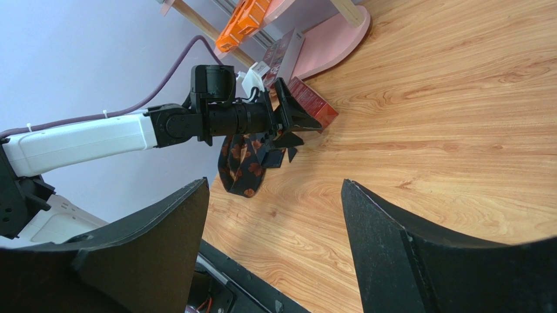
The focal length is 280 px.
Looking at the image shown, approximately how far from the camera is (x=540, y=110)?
301 millimetres

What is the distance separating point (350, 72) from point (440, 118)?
25.4cm

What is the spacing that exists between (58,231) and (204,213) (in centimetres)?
38.7

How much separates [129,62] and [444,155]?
788mm

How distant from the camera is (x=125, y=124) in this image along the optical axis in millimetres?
403

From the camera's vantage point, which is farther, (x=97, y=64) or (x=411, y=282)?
(x=97, y=64)

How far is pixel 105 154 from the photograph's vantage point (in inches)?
15.96

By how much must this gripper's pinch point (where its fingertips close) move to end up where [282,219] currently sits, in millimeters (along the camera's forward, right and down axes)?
(381, 14, 103)

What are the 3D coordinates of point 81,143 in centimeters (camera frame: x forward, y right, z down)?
(38.6, -26.9, -1.7)

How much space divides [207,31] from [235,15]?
0.516 ft

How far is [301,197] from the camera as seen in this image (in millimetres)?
521

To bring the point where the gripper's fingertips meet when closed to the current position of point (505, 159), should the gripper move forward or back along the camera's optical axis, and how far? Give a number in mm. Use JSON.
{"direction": "forward", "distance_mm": 154}

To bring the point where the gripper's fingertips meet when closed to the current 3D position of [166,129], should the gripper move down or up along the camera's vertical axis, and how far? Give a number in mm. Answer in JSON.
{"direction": "up", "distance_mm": 57}

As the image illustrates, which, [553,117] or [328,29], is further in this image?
[328,29]

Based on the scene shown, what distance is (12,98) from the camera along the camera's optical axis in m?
0.64

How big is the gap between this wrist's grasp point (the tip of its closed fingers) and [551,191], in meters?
0.29

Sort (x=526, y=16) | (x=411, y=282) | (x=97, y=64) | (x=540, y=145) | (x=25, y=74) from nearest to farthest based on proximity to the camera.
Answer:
(x=411, y=282) < (x=540, y=145) < (x=526, y=16) < (x=25, y=74) < (x=97, y=64)

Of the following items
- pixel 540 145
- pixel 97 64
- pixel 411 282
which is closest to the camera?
pixel 411 282

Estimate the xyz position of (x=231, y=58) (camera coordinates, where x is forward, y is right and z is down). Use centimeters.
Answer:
(92.8, -14.3, -32.0)

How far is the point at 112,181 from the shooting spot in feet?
2.51

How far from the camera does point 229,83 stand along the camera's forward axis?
0.46 m

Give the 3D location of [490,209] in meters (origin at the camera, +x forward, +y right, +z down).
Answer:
(0.292, 0.227, 0.057)

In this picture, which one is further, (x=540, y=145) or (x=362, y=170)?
(x=362, y=170)

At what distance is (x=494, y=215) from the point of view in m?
0.28

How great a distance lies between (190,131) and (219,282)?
31.6cm

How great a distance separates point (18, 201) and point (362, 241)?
0.44 metres

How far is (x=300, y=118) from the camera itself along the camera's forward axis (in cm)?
50.5
